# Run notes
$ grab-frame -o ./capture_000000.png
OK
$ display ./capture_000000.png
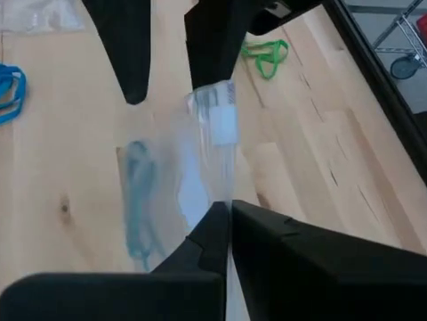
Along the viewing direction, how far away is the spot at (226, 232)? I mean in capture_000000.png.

about 7.9 centimeters

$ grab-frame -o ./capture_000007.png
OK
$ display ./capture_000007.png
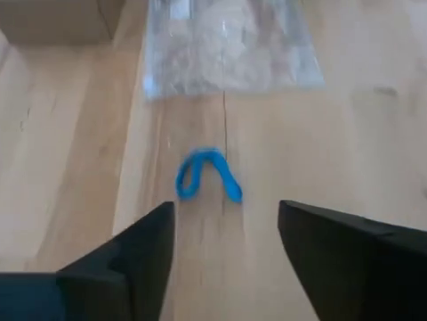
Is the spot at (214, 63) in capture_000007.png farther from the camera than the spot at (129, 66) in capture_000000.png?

yes

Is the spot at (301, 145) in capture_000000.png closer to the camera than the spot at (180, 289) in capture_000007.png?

no

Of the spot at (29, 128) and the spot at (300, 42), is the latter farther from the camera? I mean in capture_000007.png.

yes

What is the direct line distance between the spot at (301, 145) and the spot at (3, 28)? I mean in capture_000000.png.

about 36.2 centimeters

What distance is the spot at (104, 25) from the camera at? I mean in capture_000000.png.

about 11.7 centimeters

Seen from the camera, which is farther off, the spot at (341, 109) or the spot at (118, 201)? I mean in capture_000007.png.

the spot at (341, 109)

